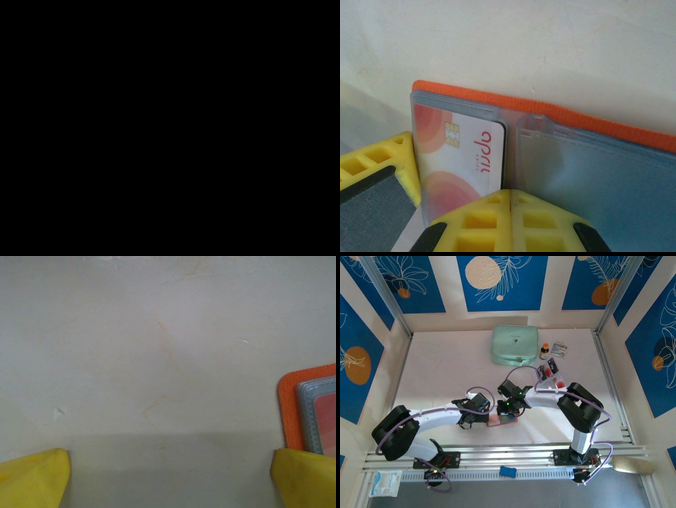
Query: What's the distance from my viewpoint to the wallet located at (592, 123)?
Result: Approx. 7.0 centimeters.
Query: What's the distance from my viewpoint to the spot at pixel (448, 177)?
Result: Approx. 10.7 centimeters.
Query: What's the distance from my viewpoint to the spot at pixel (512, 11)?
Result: Approx. 7.4 centimeters.
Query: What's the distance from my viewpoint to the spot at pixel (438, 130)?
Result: Approx. 10.2 centimeters.
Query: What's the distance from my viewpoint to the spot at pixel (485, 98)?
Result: Approx. 8.9 centimeters.
